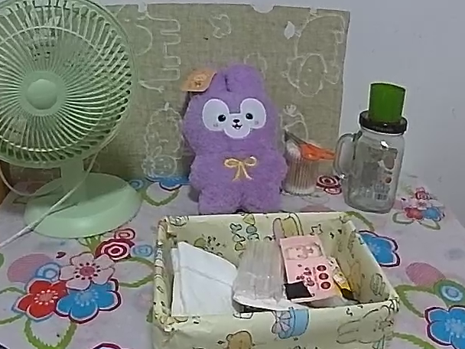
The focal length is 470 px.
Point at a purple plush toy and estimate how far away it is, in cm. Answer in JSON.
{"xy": [231, 125], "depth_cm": 65.7}
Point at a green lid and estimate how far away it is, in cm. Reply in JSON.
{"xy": [384, 97], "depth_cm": 61.8}
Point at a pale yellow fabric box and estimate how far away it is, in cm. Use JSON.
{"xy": [307, 346], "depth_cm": 36.2}
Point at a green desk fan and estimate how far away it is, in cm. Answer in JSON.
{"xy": [43, 73], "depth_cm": 47.3}
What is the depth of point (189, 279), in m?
0.386
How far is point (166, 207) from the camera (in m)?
0.704
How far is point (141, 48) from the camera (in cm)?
69.2
